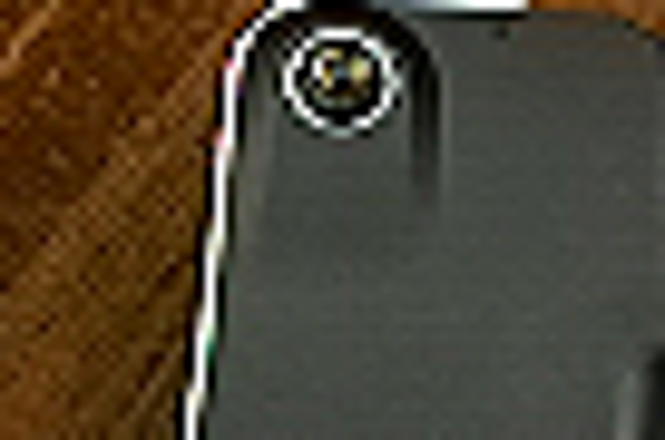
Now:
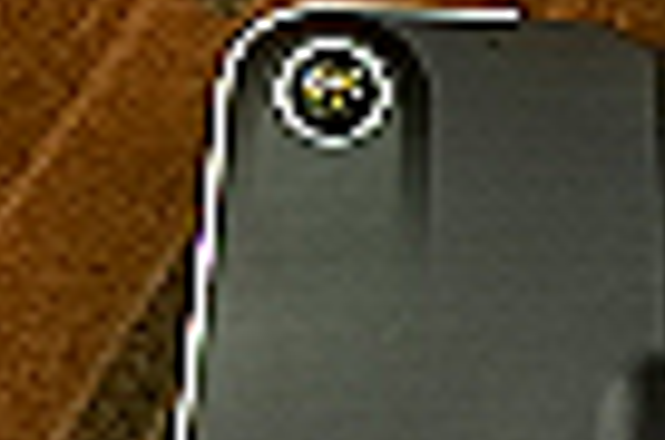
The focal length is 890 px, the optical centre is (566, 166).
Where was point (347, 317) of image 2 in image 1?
[356, 308]
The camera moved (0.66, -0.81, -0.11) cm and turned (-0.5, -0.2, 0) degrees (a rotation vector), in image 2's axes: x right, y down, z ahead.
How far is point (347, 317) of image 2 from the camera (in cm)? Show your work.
Same point in image 1: (356, 308)
Lens distortion: small
Without the rotation = (356, 308) rotated by (0.5, 0.2, 0) degrees = (360, 300)
Parallax in y = 300 - 317 = -17 px
Pixels from centre = 300 - 166 = 134 px
Depth = (focal length × move down - pixels from centre × move ahead) / parallax = (890 × (-0.81) - 134 × (-0.11)) / (-17) = (-720.9 - (-14.74)) / (-17) = -706.16 / (-17) = 41.5 cm
